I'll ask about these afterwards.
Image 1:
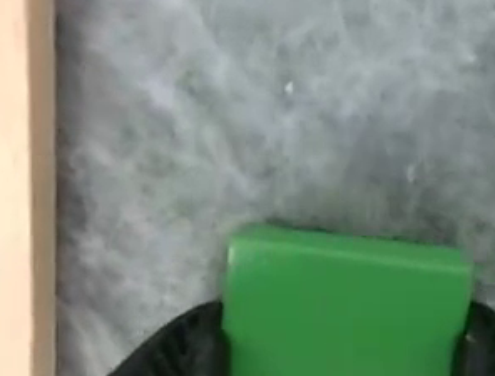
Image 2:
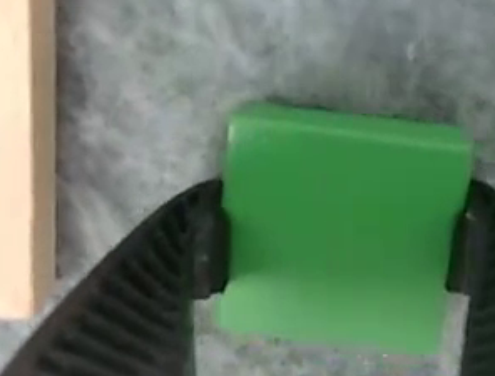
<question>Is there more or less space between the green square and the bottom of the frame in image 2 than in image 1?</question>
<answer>More.</answer>
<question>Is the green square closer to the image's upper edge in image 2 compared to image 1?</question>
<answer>Yes.</answer>
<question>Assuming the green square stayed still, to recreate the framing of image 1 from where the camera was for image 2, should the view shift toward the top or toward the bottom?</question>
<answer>Toward the top.</answer>
